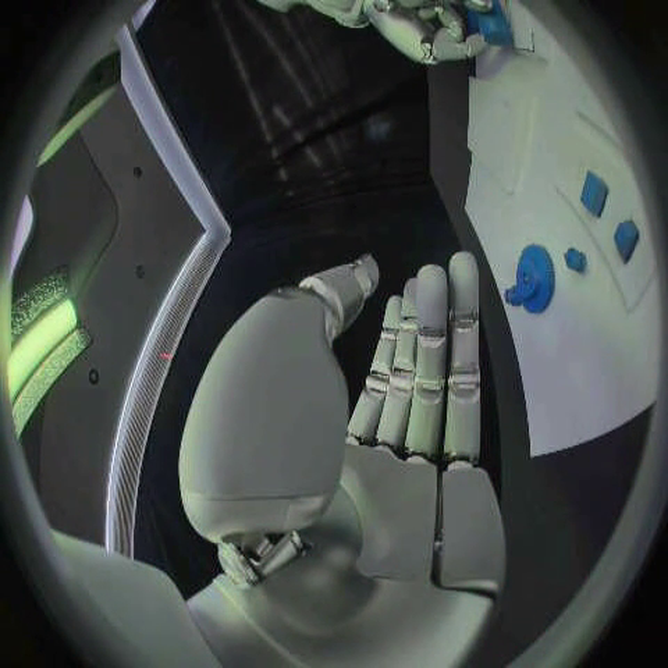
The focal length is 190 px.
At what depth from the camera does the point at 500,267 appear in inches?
8.44

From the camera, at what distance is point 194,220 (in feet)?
4.207

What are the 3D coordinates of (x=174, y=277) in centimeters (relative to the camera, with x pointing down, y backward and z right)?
(-37.6, -120.0, -134.5)

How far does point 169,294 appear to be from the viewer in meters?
1.172

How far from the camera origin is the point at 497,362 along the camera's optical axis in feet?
0.806

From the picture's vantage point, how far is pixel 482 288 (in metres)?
0.300

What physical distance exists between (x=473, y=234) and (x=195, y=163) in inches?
86.08

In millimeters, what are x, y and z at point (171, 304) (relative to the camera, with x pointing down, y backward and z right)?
(-197, -1191, -1350)

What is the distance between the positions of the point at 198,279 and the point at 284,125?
1.180 meters

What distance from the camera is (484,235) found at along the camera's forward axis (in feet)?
0.828

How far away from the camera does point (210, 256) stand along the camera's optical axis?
4.599 feet

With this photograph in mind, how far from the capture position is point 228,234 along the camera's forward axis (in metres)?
1.512

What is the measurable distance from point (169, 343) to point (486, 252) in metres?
1.869
